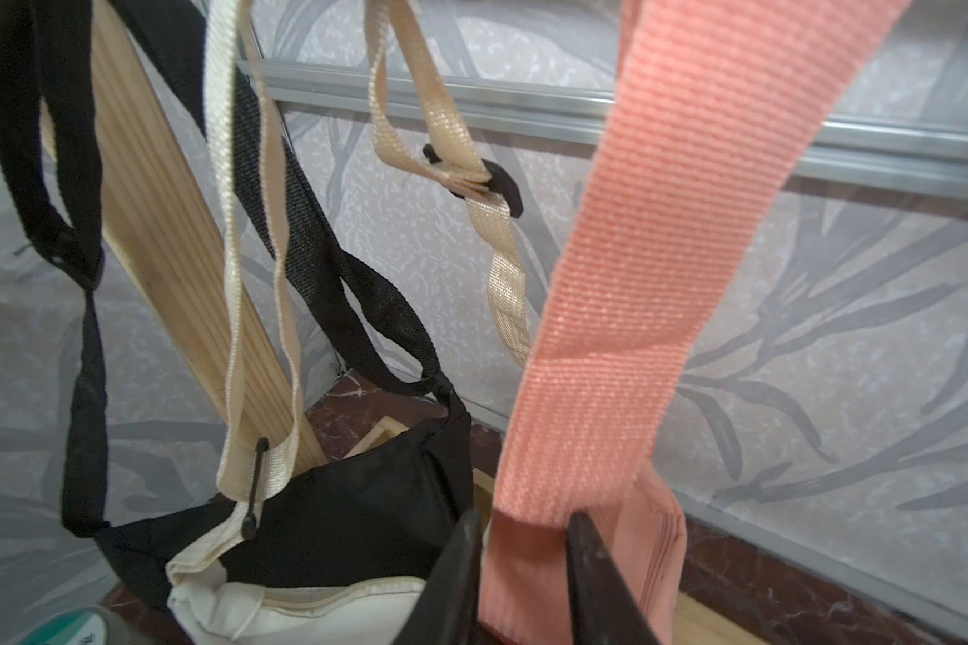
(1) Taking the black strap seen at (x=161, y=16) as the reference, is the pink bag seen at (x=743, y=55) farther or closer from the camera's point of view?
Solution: closer
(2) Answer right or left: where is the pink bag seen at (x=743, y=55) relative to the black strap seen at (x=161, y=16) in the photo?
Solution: right
